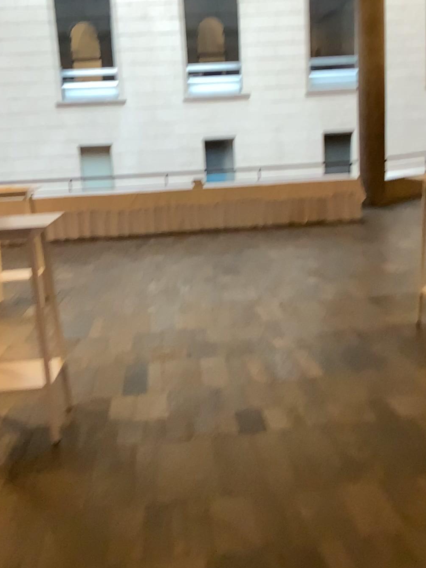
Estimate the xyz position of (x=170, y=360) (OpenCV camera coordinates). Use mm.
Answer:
(-313, 555, 4976)

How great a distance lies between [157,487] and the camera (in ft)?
10.4

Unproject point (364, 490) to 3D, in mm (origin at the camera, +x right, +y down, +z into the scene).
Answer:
(674, 920, 3046)

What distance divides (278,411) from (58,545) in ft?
5.20

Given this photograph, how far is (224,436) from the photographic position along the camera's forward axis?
145 inches

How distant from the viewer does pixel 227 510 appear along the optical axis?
2.95m

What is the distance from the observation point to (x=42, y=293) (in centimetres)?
378

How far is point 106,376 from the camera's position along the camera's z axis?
4718 mm

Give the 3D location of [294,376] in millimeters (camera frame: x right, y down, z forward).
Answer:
(542, 613, 4532)

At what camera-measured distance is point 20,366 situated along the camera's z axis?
4.02 meters

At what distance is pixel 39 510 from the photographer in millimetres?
3061

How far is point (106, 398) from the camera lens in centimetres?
432

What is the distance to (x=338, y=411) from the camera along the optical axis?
12.9 ft
